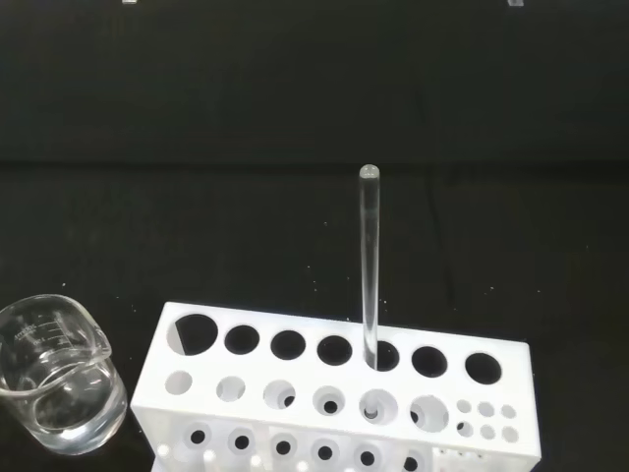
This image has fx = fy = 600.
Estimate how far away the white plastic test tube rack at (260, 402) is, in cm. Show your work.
Actual size ≈ 22.6 cm
Edge pixels: (137, 387), (533, 387)
Apparent size = 533 - 137 = 396 px
Distance from the camera = focal length · actual size / apparent size = 600 · 22.6 / 396 = 34.2 cm
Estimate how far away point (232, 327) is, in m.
0.369
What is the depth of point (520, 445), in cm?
32.5
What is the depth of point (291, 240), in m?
0.526
